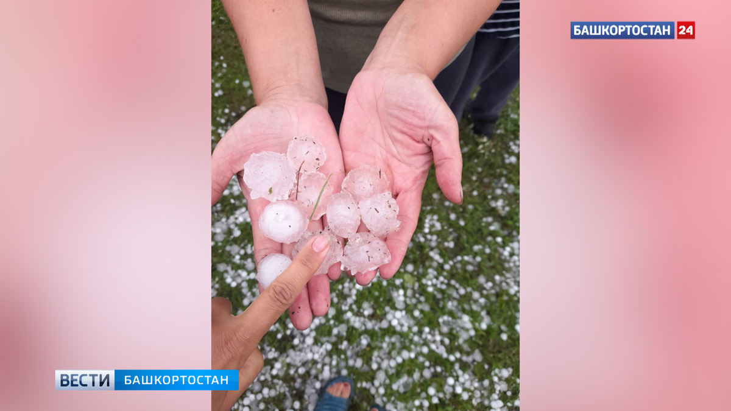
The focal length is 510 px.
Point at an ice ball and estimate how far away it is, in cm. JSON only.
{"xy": [269, 175], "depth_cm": 36.9}
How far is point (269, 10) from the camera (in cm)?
39.6
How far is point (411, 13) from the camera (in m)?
0.39
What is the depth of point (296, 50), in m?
0.40
